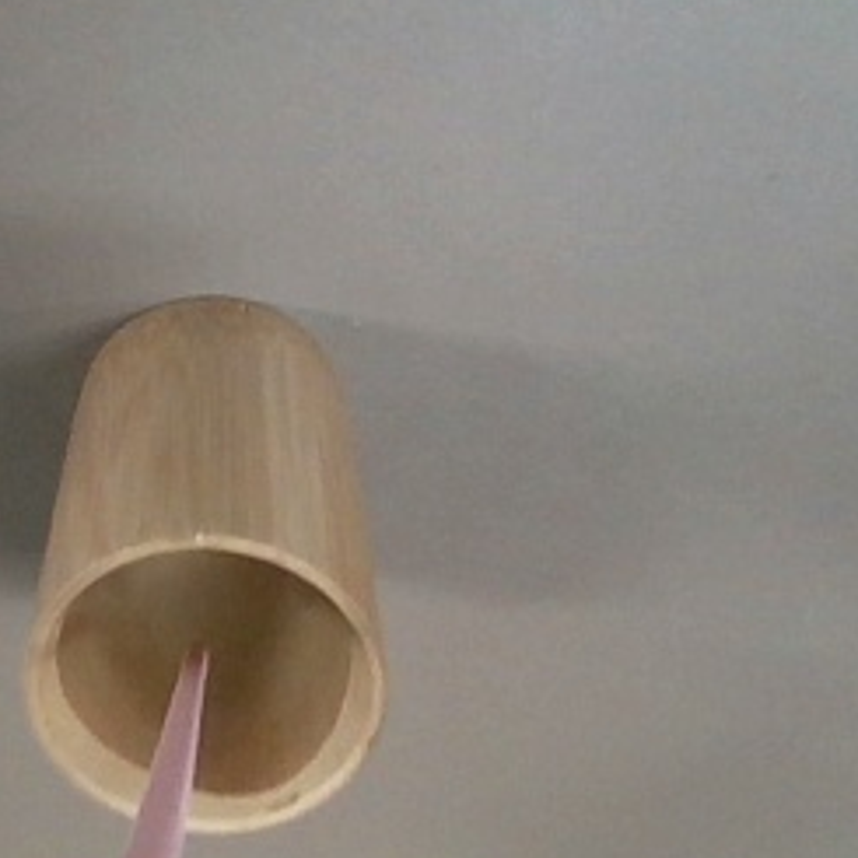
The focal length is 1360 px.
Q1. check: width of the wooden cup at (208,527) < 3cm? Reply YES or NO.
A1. NO

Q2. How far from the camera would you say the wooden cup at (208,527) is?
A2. 28.1cm

